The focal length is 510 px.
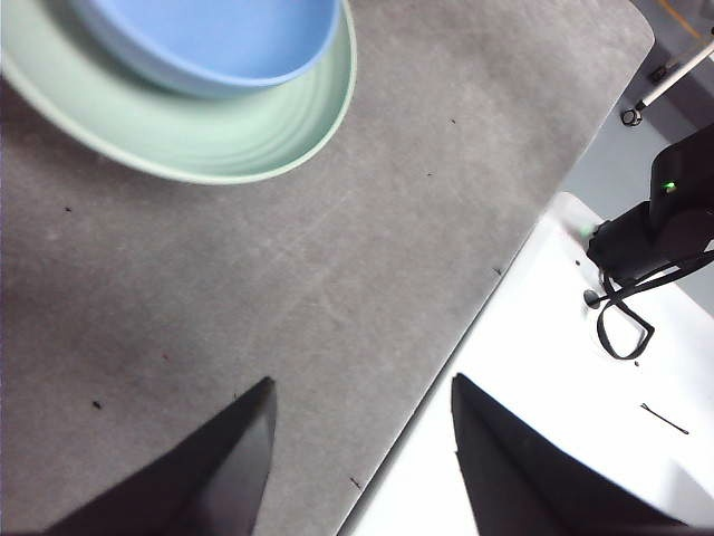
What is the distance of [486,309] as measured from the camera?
423 mm

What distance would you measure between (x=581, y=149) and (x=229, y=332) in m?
0.455

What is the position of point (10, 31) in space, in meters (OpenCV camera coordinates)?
(-0.179, -0.120, 0.254)

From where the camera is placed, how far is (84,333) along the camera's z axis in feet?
0.946

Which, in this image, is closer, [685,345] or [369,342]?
[369,342]

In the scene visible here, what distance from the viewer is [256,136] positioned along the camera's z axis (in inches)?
13.06

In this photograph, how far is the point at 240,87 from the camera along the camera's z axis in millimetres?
279

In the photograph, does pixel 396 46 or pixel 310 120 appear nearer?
pixel 310 120

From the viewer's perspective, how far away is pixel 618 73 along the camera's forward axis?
2.263 feet

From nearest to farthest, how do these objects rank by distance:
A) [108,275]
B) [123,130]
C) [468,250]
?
[123,130]
[108,275]
[468,250]

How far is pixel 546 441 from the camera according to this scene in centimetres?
8.9

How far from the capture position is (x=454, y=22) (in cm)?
57.5

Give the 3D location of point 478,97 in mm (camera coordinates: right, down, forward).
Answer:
(119, -181, 537)

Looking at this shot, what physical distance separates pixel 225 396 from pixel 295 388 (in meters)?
0.044

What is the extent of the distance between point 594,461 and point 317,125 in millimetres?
335

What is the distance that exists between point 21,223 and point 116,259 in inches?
2.13

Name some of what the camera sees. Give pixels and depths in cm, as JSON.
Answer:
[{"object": "plate", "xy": [180, 134], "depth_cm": 30.9}]

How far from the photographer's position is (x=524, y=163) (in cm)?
52.5
